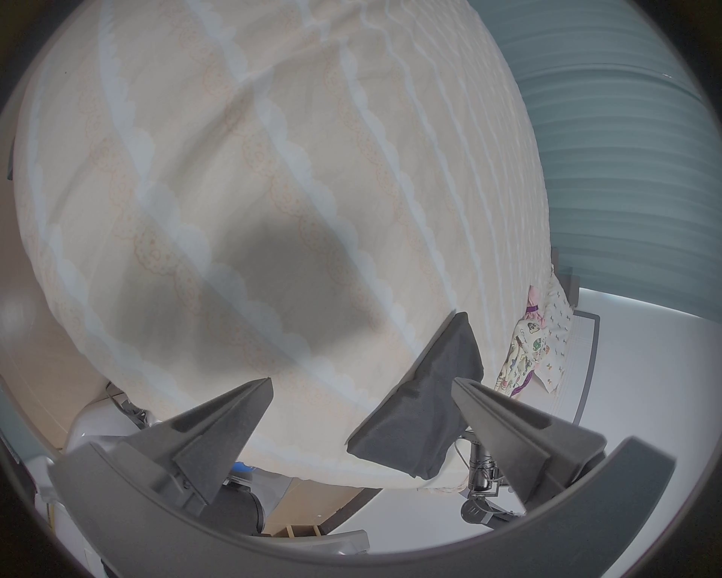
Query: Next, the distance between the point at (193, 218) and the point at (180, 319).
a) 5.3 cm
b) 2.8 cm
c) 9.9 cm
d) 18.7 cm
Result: a
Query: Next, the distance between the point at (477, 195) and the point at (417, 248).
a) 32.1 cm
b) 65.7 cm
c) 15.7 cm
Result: c
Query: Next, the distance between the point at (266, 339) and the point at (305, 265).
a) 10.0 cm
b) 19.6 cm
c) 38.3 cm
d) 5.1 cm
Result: d
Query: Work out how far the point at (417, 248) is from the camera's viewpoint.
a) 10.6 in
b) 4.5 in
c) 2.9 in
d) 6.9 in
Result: d
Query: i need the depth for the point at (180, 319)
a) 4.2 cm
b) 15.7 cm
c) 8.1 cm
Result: c
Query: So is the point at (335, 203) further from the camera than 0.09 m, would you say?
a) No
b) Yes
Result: b
